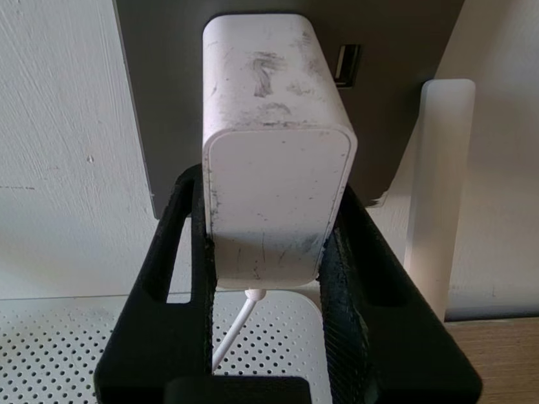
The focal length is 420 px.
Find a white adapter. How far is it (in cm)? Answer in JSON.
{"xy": [280, 139], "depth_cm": 8.3}
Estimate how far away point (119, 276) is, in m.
0.212
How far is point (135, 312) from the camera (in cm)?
7.9
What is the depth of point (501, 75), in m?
0.140
